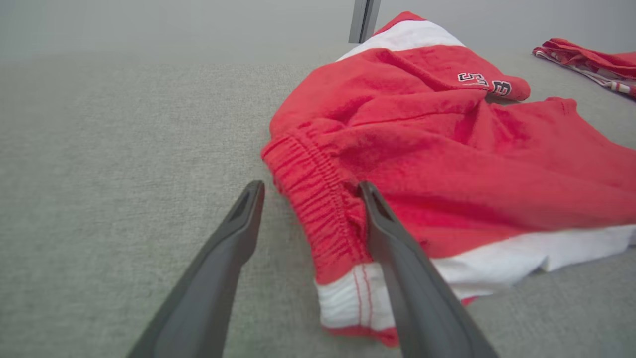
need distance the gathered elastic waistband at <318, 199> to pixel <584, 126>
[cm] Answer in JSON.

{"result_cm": 25.1}

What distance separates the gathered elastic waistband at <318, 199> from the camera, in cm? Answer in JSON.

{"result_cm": 11.0}

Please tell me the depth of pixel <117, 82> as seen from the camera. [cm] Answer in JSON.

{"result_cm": 23.3}

